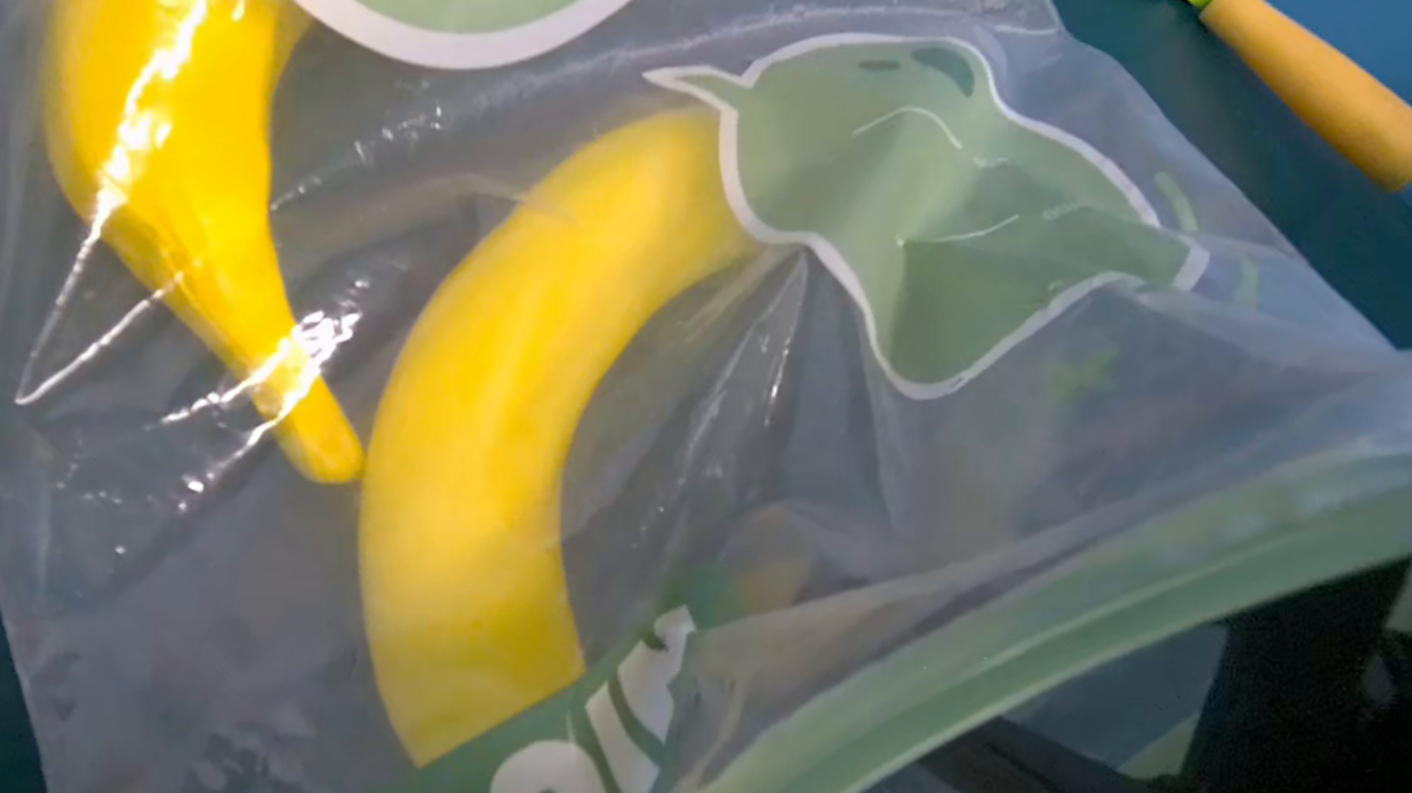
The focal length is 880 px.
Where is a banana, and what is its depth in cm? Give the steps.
Position in the image: (621, 229)
Opposite edges: (400, 735), (652, 117)
Size in the image = sqrt((652 - 400)^2 + (735 - 117)^2) = 667 px
True size ≈ 11.2 cm
Depth = focal length * true size / size in the image = 880 * 11.2 / 667 = 14.8 cm
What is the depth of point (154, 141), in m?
0.125
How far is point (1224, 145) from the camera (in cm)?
32.8
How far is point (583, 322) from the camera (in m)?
0.155
